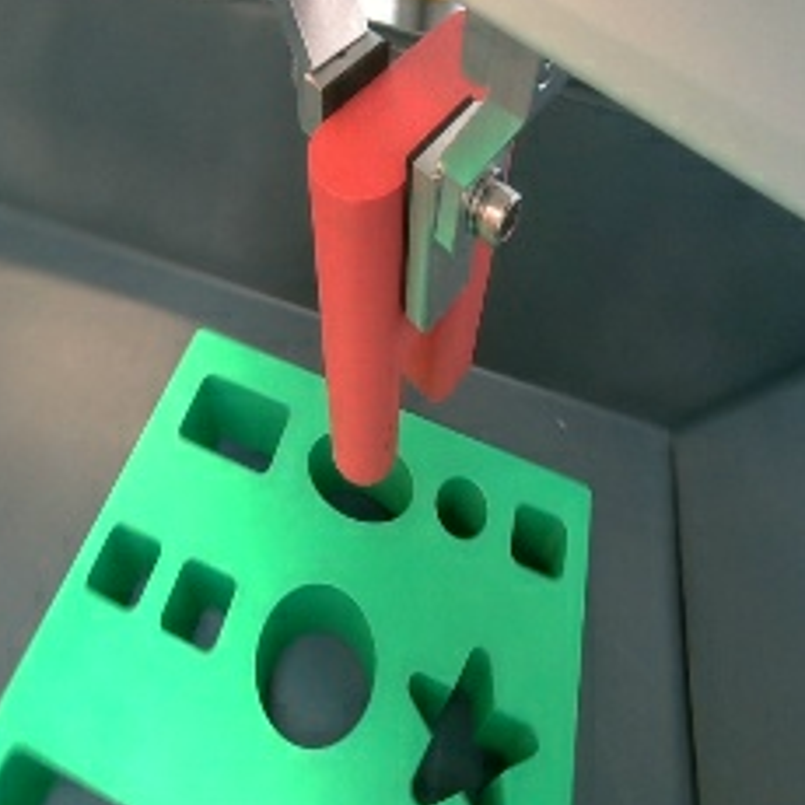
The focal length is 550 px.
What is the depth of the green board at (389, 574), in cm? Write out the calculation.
Actual size ~ 24.3 cm
Edge pixels: (71, 574), (586, 574)
Apparent size = 586 - 71 = 515 px
Depth = focal length * actual size / apparent size = 550 * 24.3 / 515 = 26.0 cm
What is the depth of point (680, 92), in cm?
6.6
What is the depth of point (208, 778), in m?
0.215
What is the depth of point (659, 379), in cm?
35.1
